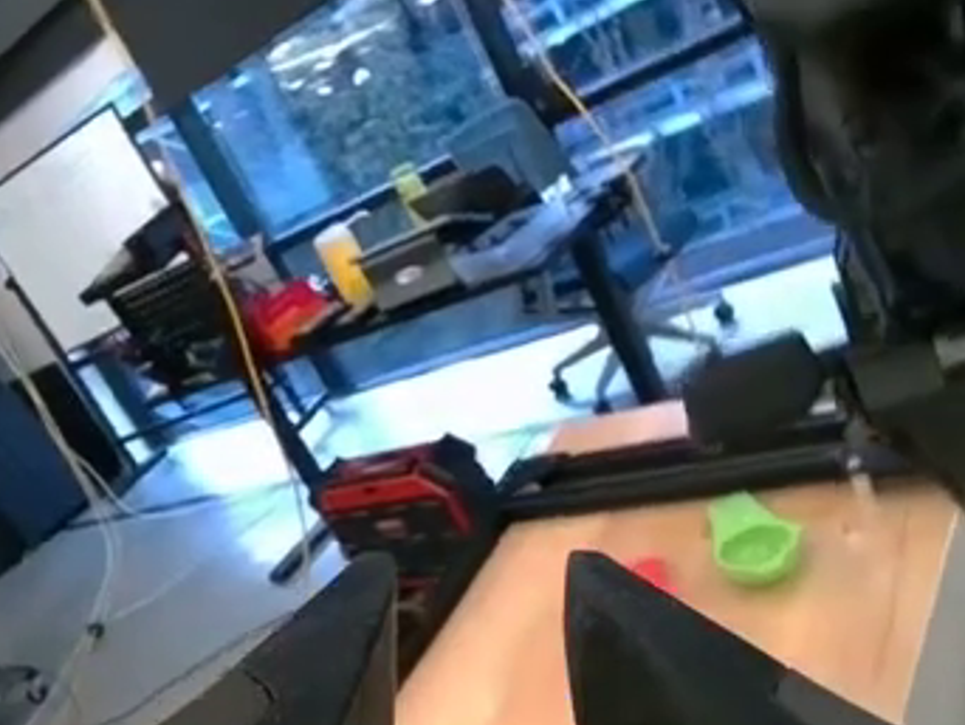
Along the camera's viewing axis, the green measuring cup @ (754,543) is 24 inches out.
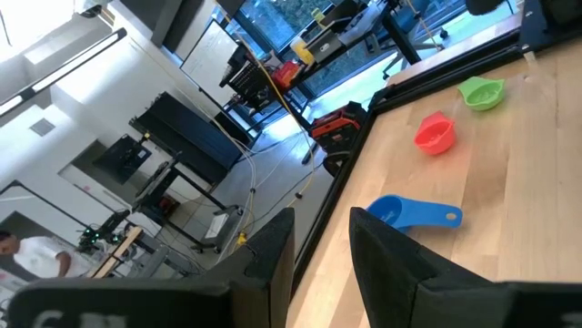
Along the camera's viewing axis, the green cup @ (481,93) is 18 inches out.
